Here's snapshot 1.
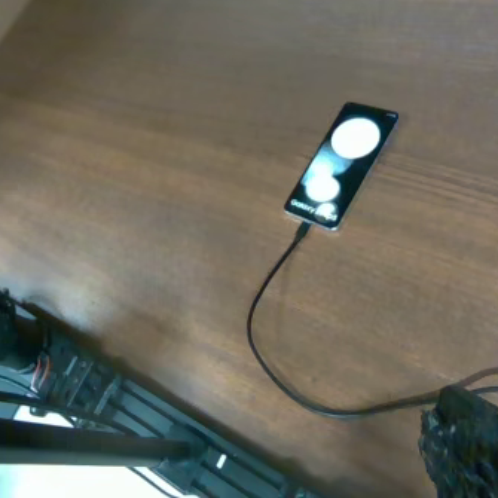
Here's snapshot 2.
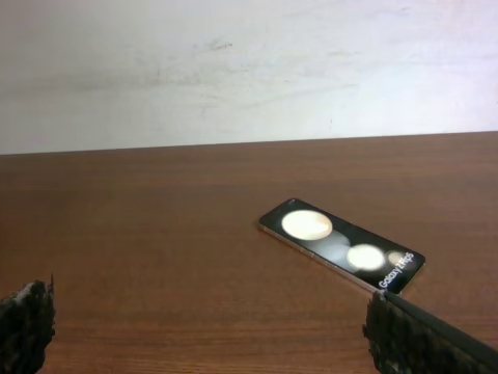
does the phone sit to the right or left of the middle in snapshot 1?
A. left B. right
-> B.
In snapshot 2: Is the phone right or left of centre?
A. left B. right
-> B.
